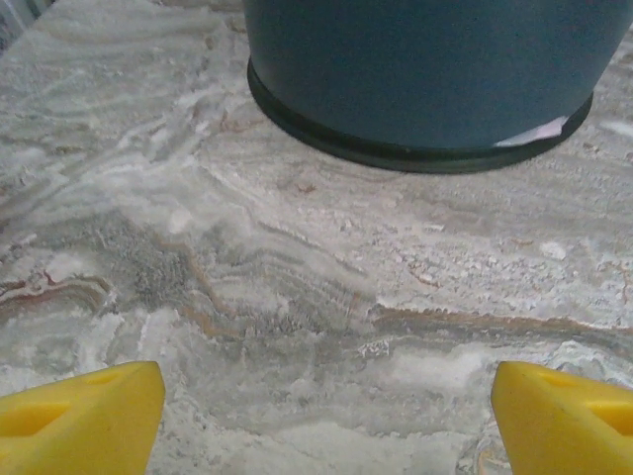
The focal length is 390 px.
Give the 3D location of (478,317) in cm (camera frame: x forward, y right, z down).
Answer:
(15.6, 6.3, 3.2)

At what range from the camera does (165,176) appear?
8.31 inches

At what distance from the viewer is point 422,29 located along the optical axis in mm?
156

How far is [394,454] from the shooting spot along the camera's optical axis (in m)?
0.127

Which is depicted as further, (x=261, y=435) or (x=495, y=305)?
(x=495, y=305)

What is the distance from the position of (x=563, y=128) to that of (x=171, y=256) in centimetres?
21.5

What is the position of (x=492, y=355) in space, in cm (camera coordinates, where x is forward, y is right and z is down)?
(14.6, 6.5, 4.5)

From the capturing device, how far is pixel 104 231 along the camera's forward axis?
189 mm

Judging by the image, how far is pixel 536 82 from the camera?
0.588ft

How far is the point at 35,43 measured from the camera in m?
0.310

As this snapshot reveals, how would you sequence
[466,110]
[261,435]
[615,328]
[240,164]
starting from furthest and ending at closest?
[240,164]
[466,110]
[615,328]
[261,435]

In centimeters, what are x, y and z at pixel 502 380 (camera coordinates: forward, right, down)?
(8.6, 4.0, 3.2)

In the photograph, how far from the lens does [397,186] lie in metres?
0.202

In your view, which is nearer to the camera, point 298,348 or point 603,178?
point 298,348

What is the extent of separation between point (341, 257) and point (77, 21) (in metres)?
0.336

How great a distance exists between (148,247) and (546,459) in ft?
0.555

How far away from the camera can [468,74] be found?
6.68 inches

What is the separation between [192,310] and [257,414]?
2.02 inches

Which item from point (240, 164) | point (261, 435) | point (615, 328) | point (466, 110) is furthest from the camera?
point (240, 164)

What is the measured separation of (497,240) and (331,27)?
0.401ft

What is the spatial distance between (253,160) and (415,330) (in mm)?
126

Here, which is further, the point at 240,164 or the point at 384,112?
the point at 240,164

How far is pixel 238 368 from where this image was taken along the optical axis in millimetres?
146
